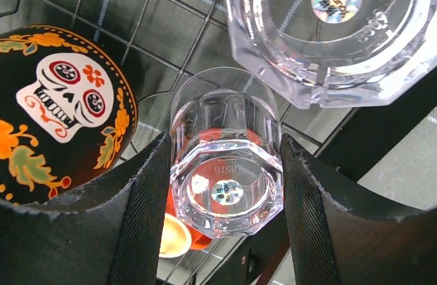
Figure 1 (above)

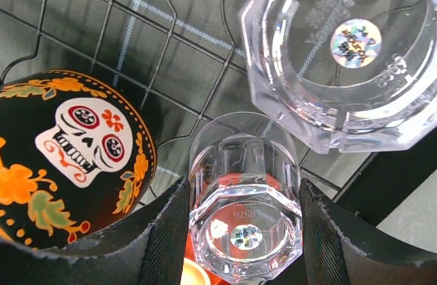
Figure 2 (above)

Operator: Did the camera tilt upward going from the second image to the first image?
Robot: No.
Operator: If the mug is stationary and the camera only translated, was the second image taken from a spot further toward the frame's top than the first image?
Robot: Yes.
